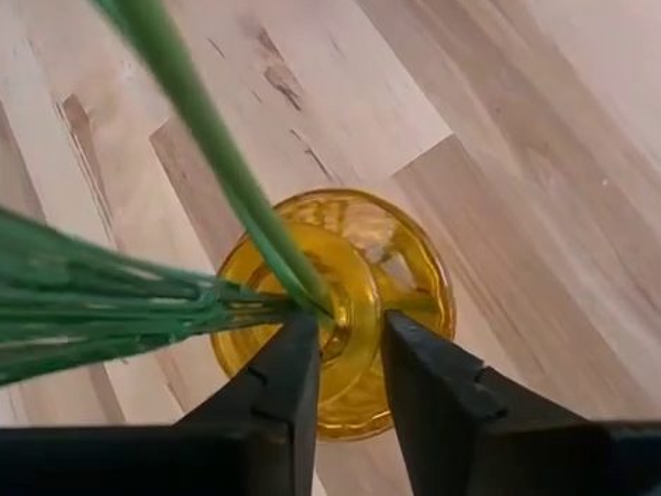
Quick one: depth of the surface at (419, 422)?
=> ~79 millimetres
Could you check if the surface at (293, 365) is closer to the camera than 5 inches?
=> Yes
